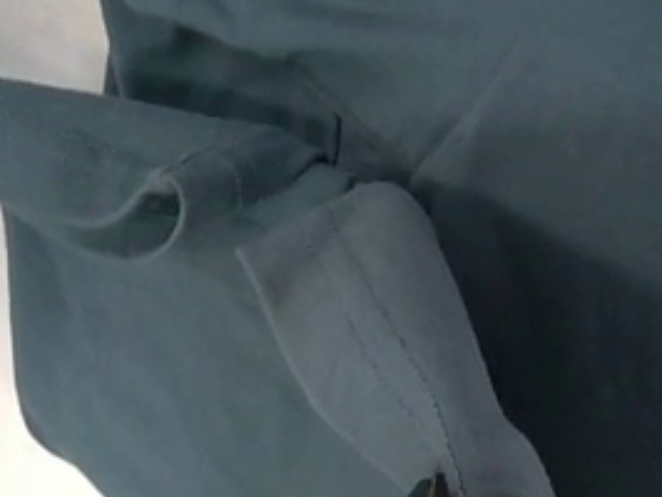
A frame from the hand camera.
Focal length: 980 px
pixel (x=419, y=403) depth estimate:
0.149 m
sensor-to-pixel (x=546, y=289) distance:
0.232 m
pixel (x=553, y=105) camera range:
0.222 m
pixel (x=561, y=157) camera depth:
0.222 m
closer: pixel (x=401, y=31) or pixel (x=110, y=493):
pixel (x=401, y=31)
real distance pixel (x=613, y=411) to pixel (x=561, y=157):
0.061 m
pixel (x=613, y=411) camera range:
0.224 m
